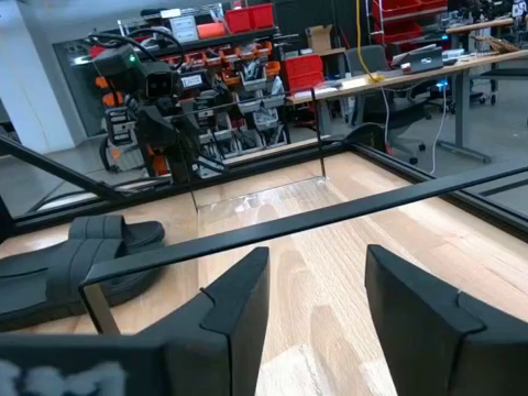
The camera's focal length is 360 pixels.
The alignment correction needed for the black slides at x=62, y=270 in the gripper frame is 0.256 meters to the left and 0.156 meters down.
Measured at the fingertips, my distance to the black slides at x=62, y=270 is 0.387 meters.
